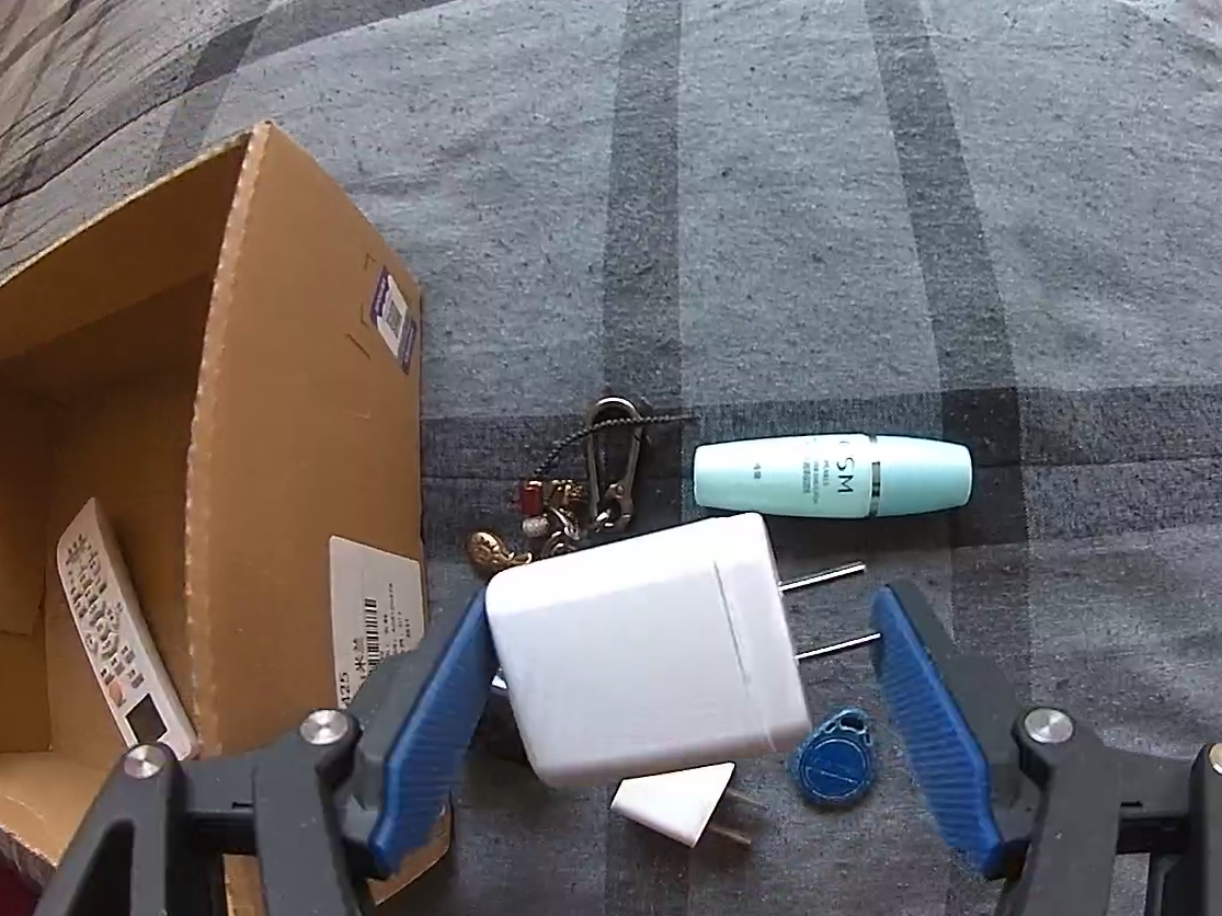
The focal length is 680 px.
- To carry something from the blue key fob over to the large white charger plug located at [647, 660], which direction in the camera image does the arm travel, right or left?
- Left.
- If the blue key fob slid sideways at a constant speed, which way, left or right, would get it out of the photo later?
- Left.
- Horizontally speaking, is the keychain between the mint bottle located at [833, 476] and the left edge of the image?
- Yes.
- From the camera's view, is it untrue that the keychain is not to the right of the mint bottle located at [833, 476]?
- No.
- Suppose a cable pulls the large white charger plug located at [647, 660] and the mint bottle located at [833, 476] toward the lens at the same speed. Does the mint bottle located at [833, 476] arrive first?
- No.
